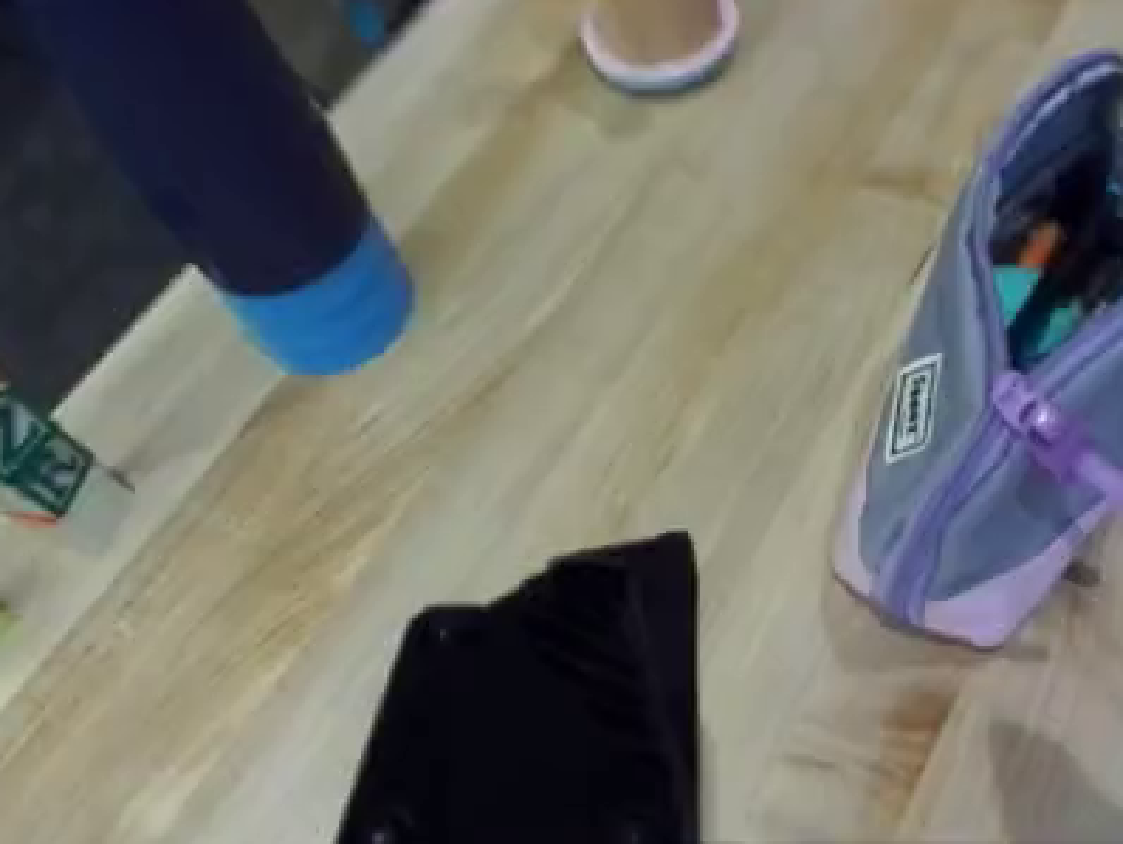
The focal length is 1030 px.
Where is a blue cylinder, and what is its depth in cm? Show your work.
Location: (187, 91)
Edge pixels: (144, 193), (304, 87)
Apparent span = √((304 - 144)² + (193 - 87)²) = 192 px
Physical span ≈ 6.9 cm
Distance from the camera = focal length · physical span / apparent span = 1030 · 6.9 / 192 = 37.0 cm
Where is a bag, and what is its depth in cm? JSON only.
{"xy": [1059, 348], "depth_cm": 31.5}
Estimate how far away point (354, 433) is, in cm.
44.4
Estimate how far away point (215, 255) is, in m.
0.393
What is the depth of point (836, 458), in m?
0.417
